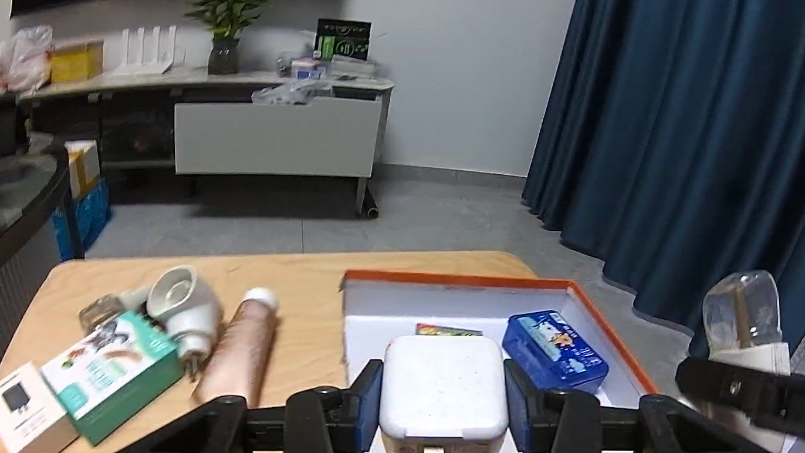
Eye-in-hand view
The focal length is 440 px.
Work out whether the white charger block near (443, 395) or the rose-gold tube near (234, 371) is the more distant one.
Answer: The rose-gold tube.
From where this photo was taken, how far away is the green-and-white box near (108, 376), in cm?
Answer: 22.7 cm.
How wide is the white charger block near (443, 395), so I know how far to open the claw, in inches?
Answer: 1.5 in.
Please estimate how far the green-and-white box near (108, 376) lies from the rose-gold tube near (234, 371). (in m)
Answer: 0.097 m.
